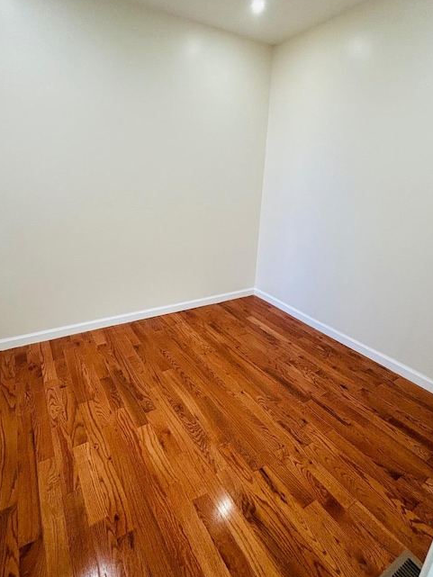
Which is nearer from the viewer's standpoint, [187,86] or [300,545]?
[300,545]

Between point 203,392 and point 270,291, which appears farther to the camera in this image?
point 270,291

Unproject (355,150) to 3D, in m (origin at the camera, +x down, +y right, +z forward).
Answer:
(-1.08, 1.08, 2.31)

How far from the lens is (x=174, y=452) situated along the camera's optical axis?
1613mm

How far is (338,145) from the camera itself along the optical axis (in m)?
2.42

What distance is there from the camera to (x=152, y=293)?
2.93 meters

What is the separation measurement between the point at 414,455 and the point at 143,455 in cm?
144

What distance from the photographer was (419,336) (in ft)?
7.16

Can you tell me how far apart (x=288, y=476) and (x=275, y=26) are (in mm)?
3227

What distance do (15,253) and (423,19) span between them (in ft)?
10.3

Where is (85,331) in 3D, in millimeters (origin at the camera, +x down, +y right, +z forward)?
(369, -1163, 2658)

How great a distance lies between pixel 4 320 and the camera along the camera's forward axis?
2322 millimetres

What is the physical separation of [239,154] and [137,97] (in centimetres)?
110

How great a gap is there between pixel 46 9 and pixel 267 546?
10.6ft

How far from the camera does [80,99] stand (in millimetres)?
2116

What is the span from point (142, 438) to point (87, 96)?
7.70 feet

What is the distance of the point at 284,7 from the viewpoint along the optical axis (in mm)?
2114

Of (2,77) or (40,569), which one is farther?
(2,77)

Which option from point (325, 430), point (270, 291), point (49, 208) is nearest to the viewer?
point (325, 430)

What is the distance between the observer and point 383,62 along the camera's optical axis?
6.60ft

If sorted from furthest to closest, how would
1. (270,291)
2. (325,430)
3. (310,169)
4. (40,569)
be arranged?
(270,291) > (310,169) > (325,430) > (40,569)

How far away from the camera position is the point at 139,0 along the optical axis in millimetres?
2081

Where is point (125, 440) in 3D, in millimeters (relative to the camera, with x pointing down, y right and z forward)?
(810, -492, 1663)
